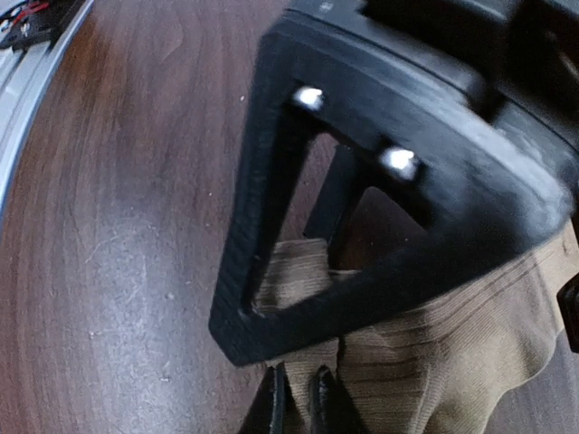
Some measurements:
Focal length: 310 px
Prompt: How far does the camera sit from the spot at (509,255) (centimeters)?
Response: roughly 4 centimeters

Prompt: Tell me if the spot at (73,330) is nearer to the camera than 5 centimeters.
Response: no

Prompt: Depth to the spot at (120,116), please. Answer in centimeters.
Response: roughly 14 centimeters

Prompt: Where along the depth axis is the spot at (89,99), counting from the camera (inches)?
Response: roughly 6 inches

